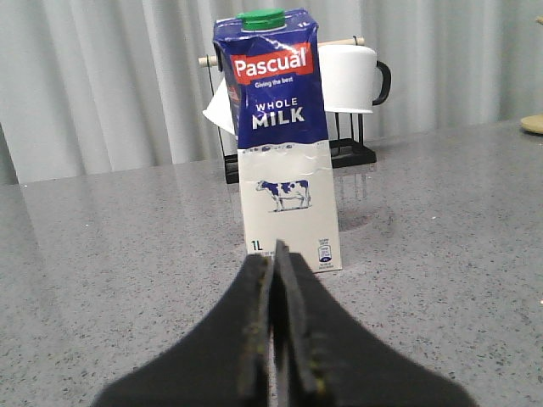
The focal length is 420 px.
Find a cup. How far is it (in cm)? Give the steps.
Pixel: (348, 65)
Edges: (355, 46), (355, 113)
Apparent size = 113 - 46 = 67 px
Actual size ≈ 8.6 cm
Distance = focal length × actual size / apparent size = 420 × 8.6 / 67 = 53.9 cm
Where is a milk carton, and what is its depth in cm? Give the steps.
Pixel: (266, 47)
Edges: (237, 146), (327, 136)
Apparent size = √((327 - 237)² + (146 - 136)²) = 91 px
Actual size ≈ 6.5 cm
Distance = focal length × actual size / apparent size = 420 × 6.5 / 91 = 30.0 cm
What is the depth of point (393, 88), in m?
0.771
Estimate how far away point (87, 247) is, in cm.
45.3
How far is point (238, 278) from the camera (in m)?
0.099
